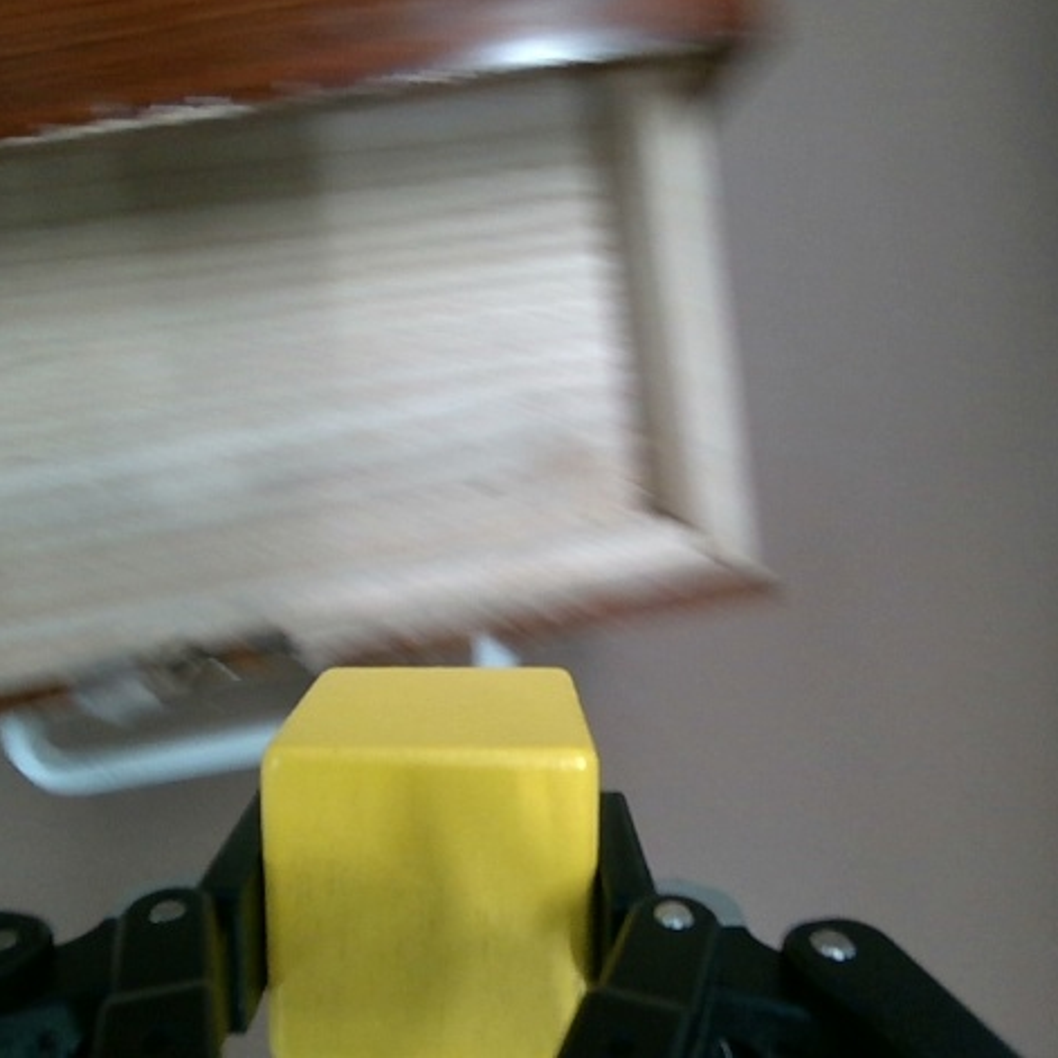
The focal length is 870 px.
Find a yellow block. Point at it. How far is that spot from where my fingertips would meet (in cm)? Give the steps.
Where the fingertips would meet: at (447, 838), depth ~ 16.4 cm
Yellow block: at (432, 794), depth ~ 13.2 cm
Ahead = object depth - fingertip depth = 13.2 - 16.4 = -3.2 cm
Right of the fingertips ~ 0.0 cm
Down from the fingertips ~ -1.8 cm
Distance = sqrt(ahead**2 + right**2 + down**2) = sqrt((-3.2)**2 + 0.0**2 + (-1.8)**2) = 3.7 cm
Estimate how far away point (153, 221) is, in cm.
31.1
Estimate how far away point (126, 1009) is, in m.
0.091
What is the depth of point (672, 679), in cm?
45.9
